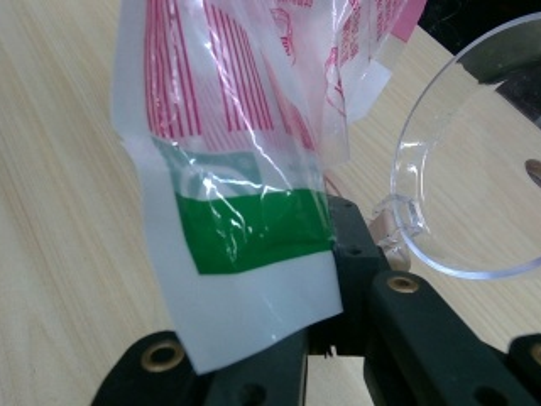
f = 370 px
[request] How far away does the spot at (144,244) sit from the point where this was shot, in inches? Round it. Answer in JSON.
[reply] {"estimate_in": 9}
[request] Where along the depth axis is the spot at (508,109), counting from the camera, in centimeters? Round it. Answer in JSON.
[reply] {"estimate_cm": 13}
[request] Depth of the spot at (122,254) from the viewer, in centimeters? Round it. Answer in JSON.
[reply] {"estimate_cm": 21}
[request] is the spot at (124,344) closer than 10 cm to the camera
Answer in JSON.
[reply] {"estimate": false}
